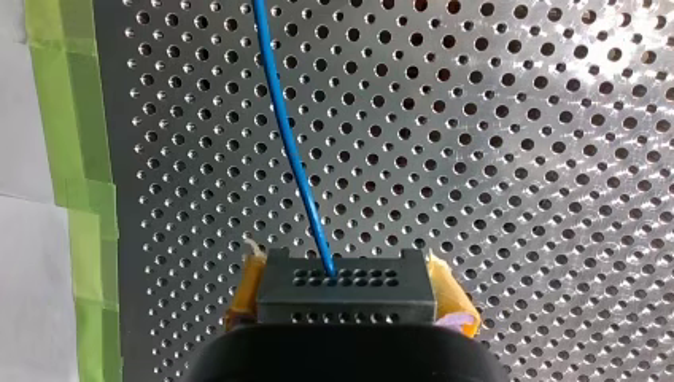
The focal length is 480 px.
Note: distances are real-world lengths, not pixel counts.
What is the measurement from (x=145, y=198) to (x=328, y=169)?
144mm

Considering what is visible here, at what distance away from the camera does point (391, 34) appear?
0.993 feet

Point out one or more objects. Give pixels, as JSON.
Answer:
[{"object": "black rectangular connector", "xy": [345, 290]}]

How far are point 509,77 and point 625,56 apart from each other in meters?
0.068

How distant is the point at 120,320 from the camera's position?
0.410 m

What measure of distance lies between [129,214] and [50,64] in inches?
4.66

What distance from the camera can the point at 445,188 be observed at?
334mm

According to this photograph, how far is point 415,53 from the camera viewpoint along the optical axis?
0.305 meters

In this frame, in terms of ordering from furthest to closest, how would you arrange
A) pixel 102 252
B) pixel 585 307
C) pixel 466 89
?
pixel 102 252 > pixel 585 307 > pixel 466 89

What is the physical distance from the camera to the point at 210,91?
0.330 meters

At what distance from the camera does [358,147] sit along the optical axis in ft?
1.095

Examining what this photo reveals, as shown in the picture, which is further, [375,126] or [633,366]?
[633,366]

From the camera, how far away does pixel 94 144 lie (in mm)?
354

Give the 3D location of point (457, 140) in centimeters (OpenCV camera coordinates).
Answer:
(7.9, -4.3, 32.2)

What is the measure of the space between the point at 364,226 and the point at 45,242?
26.2cm

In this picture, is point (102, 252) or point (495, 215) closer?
point (495, 215)

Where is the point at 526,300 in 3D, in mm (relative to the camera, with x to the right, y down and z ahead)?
(140, 71, 358)

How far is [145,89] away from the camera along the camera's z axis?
335 mm
